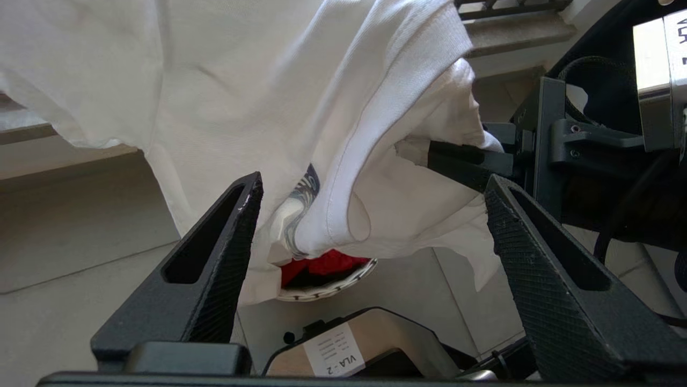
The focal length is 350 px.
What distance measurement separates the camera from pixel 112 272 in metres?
0.894

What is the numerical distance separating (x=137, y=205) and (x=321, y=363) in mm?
672

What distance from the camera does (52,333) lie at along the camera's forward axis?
0.815 meters

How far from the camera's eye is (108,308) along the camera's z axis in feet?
2.837

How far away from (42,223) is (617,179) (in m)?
1.156

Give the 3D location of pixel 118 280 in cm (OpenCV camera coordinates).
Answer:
(-58.1, 21.1, 89.1)

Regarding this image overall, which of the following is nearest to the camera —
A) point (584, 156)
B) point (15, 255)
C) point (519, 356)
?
point (584, 156)

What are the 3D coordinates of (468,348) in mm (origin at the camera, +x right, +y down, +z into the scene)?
(365, 442, 1024)

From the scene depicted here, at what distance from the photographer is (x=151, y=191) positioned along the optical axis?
0.980 metres

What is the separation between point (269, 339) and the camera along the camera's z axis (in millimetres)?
878

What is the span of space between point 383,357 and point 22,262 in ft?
2.921

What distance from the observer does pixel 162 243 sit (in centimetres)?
94.6

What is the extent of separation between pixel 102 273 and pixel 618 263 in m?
1.610

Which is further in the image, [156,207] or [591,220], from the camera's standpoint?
[156,207]

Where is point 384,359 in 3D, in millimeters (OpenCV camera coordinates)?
(81, 331, 714)

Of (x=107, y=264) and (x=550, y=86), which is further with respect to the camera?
(x=107, y=264)

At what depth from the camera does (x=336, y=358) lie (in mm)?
688

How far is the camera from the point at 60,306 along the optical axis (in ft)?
2.748

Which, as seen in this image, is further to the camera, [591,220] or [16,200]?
[16,200]

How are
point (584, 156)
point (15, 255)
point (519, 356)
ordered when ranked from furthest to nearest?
point (15, 255)
point (519, 356)
point (584, 156)

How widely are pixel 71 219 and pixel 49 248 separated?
3.30 inches

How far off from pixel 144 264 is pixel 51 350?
259 millimetres

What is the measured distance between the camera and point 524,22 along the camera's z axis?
43.89 inches
